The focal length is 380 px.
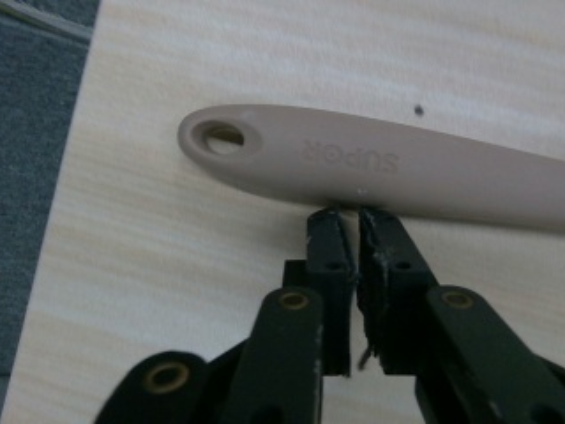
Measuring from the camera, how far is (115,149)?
0.123m

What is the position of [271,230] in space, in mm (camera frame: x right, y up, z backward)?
(-3, -6, -117)

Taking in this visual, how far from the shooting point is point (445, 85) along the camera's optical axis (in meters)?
0.114

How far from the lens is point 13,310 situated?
0.855 m

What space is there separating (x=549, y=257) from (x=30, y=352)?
0.575 feet

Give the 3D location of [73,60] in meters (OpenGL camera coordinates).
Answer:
(-0.401, 0.292, -0.779)

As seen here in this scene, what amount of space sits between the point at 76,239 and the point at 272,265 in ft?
0.206

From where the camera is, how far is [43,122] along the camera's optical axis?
796mm

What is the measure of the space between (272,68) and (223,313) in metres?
0.080

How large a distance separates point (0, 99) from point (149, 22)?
857 millimetres

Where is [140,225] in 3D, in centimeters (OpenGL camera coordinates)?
(-4.5, -0.4, -12.7)

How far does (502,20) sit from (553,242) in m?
0.072

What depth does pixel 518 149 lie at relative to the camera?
114 mm

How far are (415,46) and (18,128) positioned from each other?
2.918 ft

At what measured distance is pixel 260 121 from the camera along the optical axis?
11.3 centimetres

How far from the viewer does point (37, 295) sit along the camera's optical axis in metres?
0.133

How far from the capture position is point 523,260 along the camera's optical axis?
11.9 cm

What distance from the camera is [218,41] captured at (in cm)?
11.7
